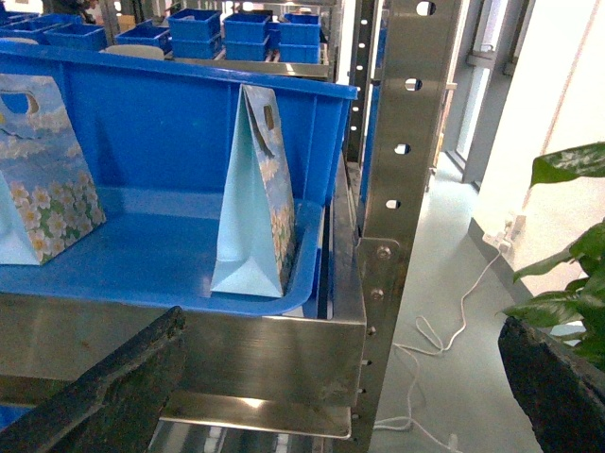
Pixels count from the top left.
forward reach from the gripper tips to the steel post at (x=402, y=189):
221 mm
the steel post at (x=402, y=189) sideways distance from gripper:
right: 65 mm
